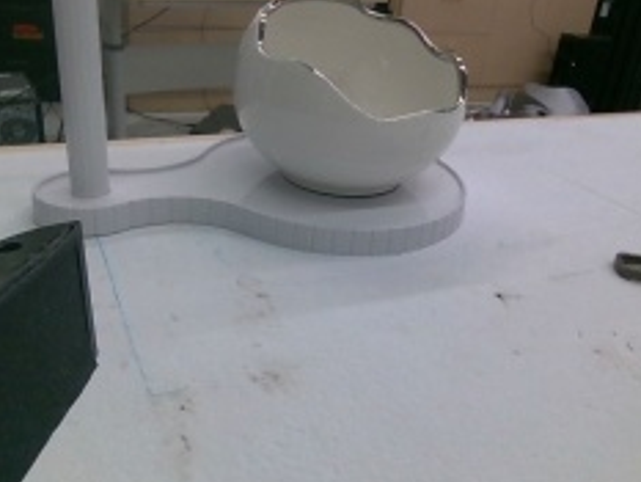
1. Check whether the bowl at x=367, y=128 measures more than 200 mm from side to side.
No
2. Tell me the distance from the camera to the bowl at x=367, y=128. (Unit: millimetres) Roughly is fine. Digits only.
300
